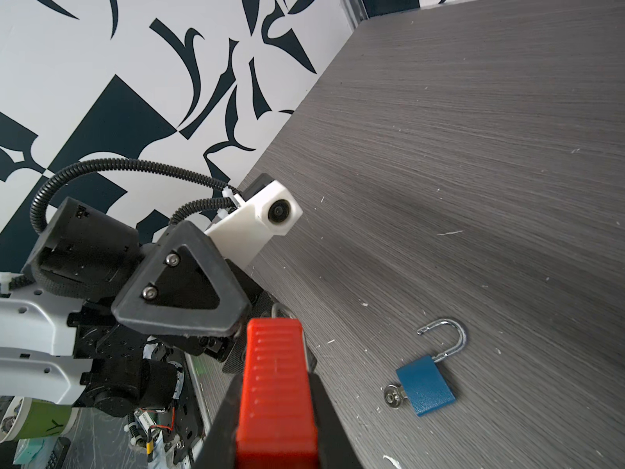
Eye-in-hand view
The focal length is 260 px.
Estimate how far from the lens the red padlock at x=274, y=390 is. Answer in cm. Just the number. 7.3
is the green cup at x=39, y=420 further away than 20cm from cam Yep
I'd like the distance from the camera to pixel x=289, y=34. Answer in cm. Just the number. 59.4
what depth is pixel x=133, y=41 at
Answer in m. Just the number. 0.429
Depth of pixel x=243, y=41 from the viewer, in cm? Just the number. 54.2
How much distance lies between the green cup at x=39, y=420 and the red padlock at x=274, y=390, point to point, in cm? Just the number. 72.8
